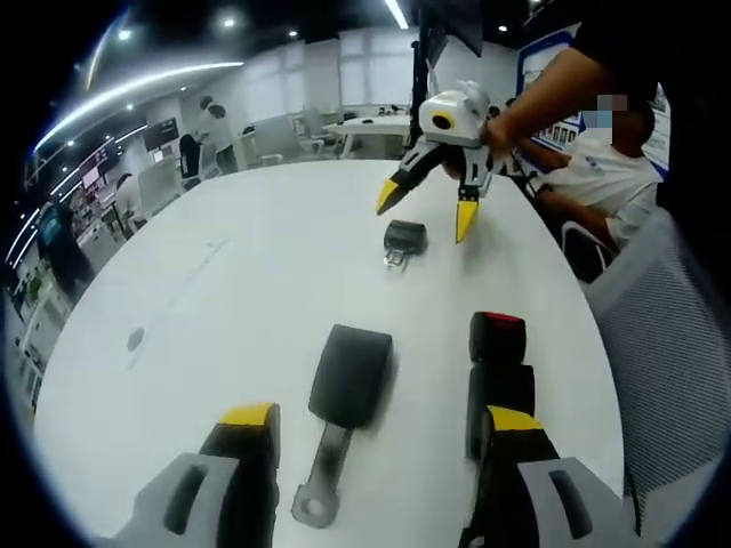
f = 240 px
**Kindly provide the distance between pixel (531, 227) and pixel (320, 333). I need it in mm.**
Roughly 403mm.

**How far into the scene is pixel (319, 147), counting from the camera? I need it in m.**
Roughly 2.163m.

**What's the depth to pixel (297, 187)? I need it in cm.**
Roughly 52.1cm.

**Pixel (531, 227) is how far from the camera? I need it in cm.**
Roughly 36.9cm.

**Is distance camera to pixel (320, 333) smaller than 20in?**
Yes.

